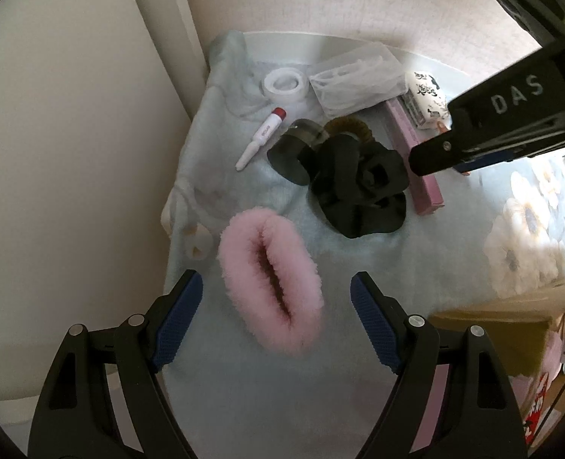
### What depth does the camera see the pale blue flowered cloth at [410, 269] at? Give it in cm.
About 15.3 centimetres.

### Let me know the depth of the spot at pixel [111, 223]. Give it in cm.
Its depth is about 12.3 centimetres.

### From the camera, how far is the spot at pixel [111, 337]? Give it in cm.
6.4 centimetres or so.

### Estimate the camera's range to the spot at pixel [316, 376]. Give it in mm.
Roughly 133 millimetres.

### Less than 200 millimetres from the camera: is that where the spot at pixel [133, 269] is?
Yep.

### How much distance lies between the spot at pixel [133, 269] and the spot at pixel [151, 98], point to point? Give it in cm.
That's roughly 13.4 centimetres.

